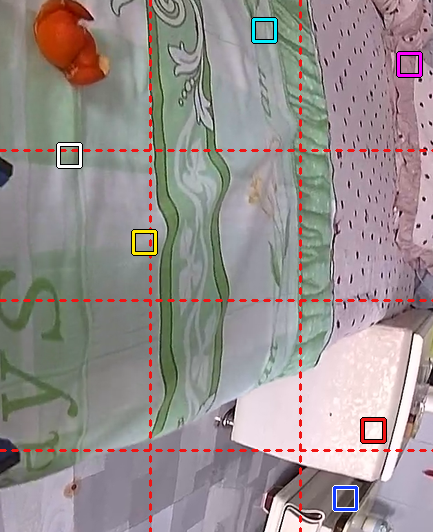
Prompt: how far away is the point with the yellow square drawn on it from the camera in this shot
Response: About 0.341 m from the camera.

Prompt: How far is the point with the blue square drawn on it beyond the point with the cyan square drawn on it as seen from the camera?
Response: About 1.274 m further away.

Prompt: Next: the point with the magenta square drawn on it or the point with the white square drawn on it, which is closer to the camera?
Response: Looks like the point with the white square drawn on it.

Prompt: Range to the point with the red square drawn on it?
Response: That's 1.105 m.

